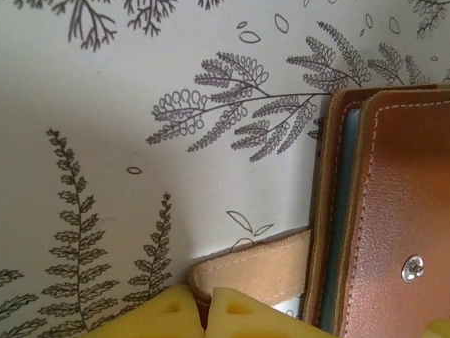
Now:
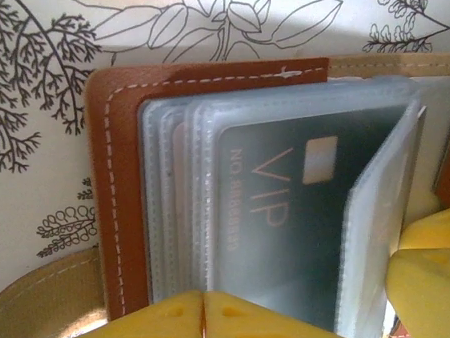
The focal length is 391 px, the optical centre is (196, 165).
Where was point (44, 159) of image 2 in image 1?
[175, 27]
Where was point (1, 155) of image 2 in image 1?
[139, 10]
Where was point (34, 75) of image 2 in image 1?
out of view
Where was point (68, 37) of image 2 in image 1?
out of view
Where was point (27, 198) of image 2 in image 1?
[152, 68]
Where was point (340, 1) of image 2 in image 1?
out of view
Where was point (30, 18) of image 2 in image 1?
out of view
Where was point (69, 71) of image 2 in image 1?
out of view
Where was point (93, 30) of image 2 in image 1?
out of view
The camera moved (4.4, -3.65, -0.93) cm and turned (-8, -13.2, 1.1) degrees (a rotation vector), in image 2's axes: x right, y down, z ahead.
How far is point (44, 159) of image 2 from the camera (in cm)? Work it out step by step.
In image 1: (175, 27)
Lens distortion: small
Without the rotation = (175, 27) rotated by (8, 13.2, -1.1) degrees = (264, -41)
Shift in x = 264 - 44 = 220 px
Pixels from centre = 264 - 196 = 68 px
Depth = (focal length * move right - pixels from centre * move ahead) / shift = (391 * 4.4 - 68 * (-0.93)) / 220 = (1720.4 - (-63.24)) / 220 = 1783.64 / 220 = 8.1 cm
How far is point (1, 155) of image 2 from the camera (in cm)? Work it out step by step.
In image 1: (139, 10)
Lens distortion: small
Without the rotation = (139, 10) rotated by (8, 13.2, -1.1) degrees = (225, -56)
Shift in x = 225 - 1 = 224 px
Pixels from centre = 225 - 196 = 29 px
Depth = (focal length * move right - pixels from centre * move ahead) / shift = (391 * 4.4 - 29 * (-0.93)) / 224 = (1720.4 - (-26.97)) / 224 = 1747.37 / 224 = 7.8 cm
